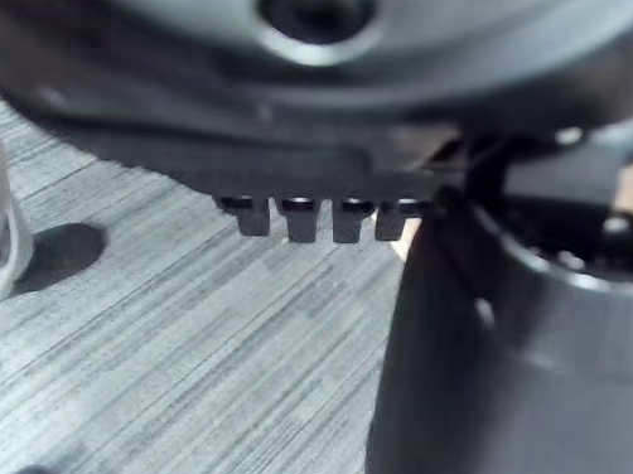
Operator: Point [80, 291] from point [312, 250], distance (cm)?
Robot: ~34.7 cm
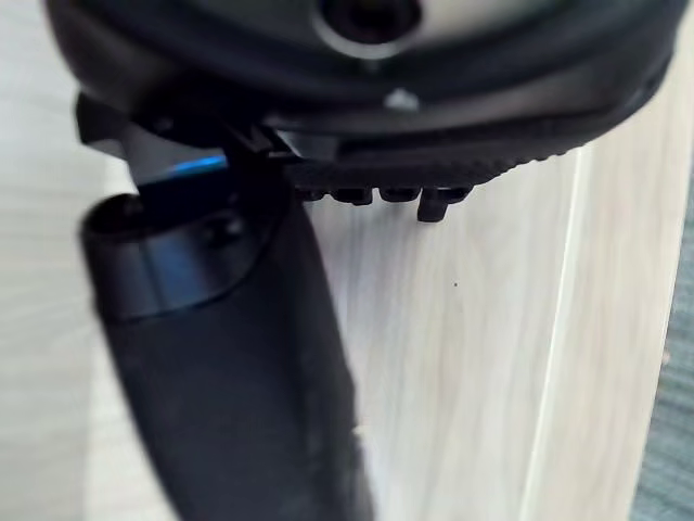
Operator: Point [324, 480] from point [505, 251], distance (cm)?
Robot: ~14.0 cm
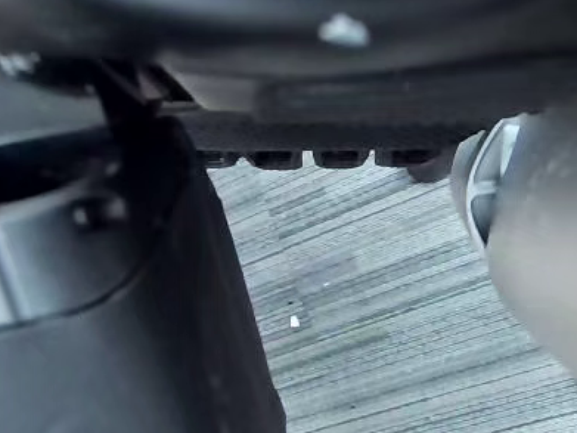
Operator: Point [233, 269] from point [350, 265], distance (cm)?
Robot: ~58.0 cm
